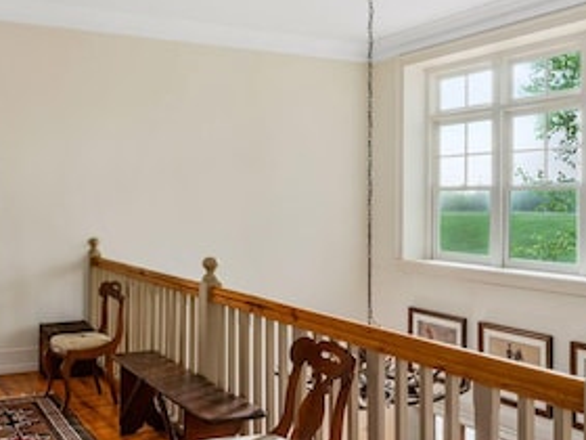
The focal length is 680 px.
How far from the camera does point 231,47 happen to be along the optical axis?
590 centimetres

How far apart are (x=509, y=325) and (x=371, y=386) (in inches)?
127

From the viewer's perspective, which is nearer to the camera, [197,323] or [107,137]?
[197,323]

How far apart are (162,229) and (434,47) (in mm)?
2818

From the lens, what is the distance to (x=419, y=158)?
6.41 m

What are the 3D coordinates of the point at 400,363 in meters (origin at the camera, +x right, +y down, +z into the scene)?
(0.36, 0.49, 2.33)

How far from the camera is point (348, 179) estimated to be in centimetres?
657

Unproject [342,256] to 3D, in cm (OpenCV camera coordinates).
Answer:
(46, 35, 656)

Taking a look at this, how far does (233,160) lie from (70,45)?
166cm

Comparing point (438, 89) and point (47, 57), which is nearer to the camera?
point (47, 57)

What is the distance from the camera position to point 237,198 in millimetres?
5987

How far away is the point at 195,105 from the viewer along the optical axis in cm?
576

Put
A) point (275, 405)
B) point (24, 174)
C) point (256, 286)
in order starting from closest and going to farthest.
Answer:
point (275, 405) → point (24, 174) → point (256, 286)

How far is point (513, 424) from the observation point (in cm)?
509

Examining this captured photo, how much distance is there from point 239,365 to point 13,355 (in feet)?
8.71

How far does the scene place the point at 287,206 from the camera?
6.24 metres

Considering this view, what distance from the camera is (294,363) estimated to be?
256cm

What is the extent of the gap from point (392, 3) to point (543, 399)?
4.09m

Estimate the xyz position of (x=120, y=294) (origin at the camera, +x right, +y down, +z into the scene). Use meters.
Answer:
(-1.12, 0.48, 4.32)

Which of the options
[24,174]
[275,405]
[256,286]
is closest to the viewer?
[275,405]

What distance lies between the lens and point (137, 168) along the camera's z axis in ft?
18.0

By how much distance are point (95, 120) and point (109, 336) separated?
1.79m
